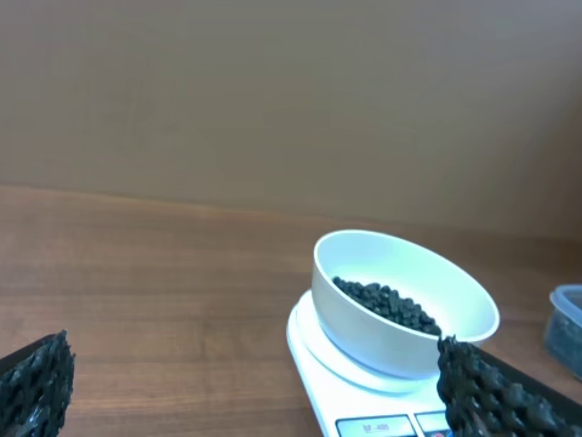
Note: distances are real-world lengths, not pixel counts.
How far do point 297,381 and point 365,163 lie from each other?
1.410ft

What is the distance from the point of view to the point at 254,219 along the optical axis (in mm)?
636

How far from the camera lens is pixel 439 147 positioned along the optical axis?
0.716 metres

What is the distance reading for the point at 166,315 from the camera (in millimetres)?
387

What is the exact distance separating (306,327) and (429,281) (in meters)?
0.149

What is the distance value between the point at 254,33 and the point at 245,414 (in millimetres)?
472

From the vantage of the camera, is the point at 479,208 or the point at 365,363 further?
the point at 479,208

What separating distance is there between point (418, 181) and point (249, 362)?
0.508 metres

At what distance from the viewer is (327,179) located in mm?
682

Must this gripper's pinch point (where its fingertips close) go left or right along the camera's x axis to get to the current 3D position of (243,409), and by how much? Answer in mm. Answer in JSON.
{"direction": "left", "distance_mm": 31}

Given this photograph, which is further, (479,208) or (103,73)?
(479,208)

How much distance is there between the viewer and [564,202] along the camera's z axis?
2.862 ft

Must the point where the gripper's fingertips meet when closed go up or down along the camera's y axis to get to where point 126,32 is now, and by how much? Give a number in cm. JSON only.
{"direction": "up", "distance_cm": 27.6}

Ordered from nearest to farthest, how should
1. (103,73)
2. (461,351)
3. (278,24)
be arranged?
(461,351)
(103,73)
(278,24)

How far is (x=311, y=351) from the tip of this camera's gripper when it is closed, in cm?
27.4

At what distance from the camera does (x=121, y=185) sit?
58.5 cm

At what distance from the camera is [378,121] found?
2.159 ft

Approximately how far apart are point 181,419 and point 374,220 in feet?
1.767

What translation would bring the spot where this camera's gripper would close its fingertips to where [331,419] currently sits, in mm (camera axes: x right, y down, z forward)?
(38, 120, 208)

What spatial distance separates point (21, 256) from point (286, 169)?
39.6 cm

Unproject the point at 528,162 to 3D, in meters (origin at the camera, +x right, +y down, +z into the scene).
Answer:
(0.459, -0.110, 0.791)

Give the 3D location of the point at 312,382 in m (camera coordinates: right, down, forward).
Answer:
(0.017, 0.138, 0.332)

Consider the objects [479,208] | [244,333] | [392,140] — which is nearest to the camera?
[244,333]

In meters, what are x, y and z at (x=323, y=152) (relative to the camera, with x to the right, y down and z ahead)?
(0.052, -0.109, 0.655)

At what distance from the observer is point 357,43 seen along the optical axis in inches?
23.14

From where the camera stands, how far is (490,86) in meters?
0.687

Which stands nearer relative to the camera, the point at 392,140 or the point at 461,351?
the point at 461,351
